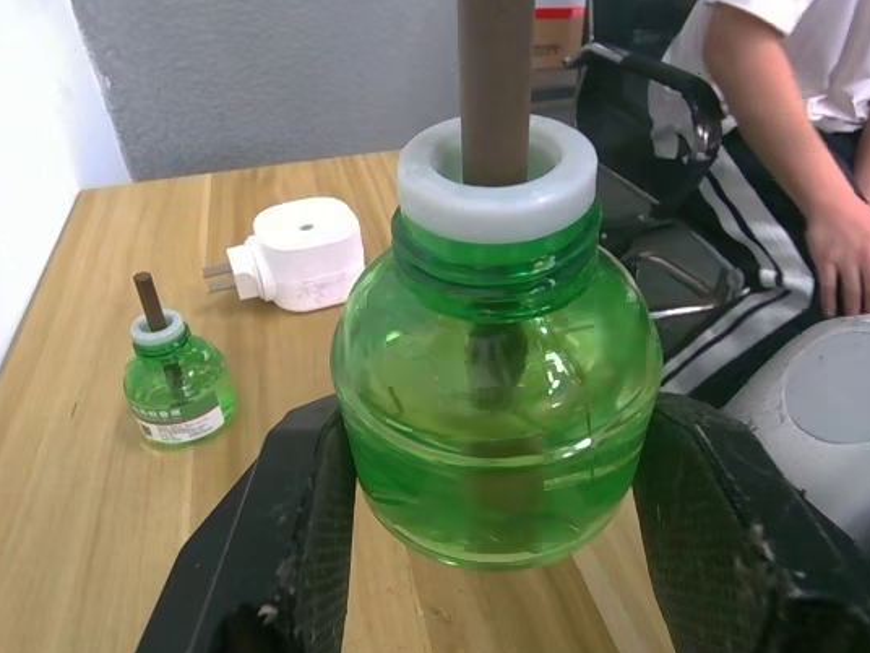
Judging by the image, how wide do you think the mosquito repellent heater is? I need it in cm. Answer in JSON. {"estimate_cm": 7.2}
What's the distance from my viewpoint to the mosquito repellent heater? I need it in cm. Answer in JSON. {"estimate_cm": 32.4}
